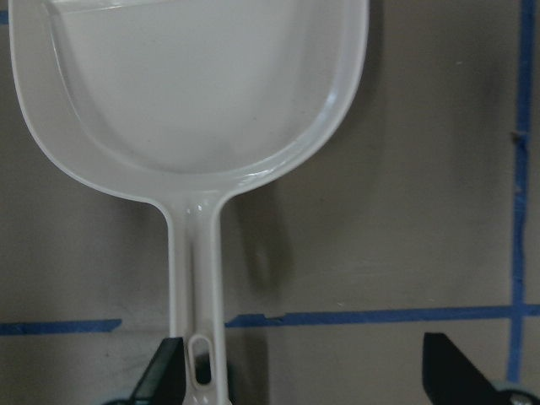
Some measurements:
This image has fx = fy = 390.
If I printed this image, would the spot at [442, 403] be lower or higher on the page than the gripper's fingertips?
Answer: lower
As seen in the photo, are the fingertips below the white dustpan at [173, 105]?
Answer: yes
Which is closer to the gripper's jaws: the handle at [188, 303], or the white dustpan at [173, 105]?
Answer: the handle
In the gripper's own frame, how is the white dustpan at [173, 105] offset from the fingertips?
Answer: 0.082 m to the left / 0.113 m up / 0.130 m forward
